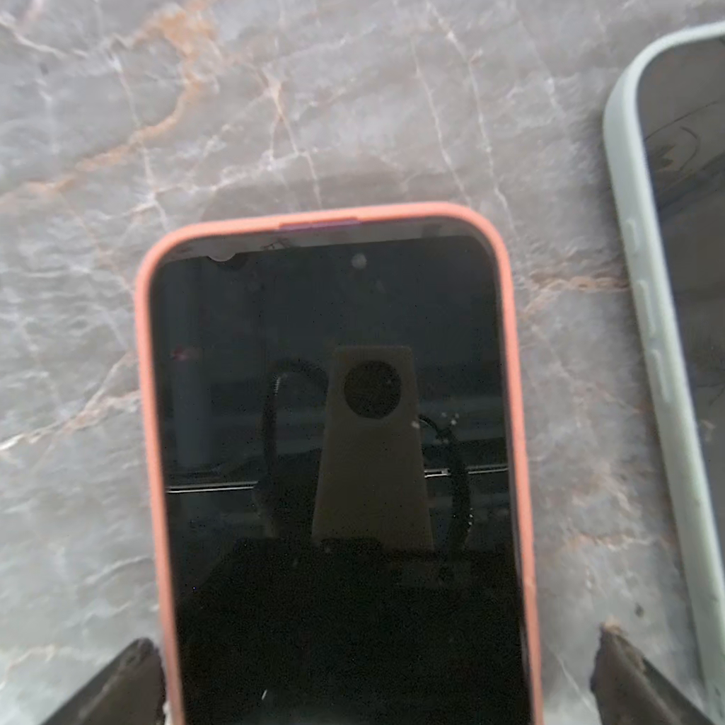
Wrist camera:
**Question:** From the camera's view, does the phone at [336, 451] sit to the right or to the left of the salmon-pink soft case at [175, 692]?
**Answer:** right

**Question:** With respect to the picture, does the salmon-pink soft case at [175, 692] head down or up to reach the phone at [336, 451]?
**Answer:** up

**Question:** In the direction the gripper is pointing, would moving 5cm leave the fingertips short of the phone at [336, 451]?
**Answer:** Nope.

